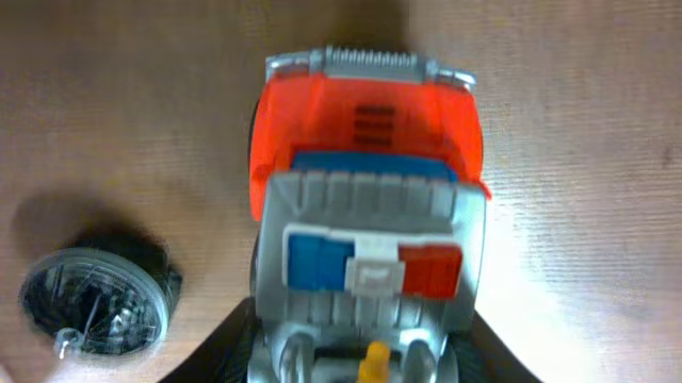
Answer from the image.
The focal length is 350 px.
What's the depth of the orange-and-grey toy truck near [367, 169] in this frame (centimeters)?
6.9 centimeters
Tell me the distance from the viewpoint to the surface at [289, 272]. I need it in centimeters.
6.6 centimeters
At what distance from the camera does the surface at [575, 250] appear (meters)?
0.151 meters
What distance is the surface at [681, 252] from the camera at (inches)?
6.1 inches
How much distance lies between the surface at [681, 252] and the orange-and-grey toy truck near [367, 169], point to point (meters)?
0.175 meters
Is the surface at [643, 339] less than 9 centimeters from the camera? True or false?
false
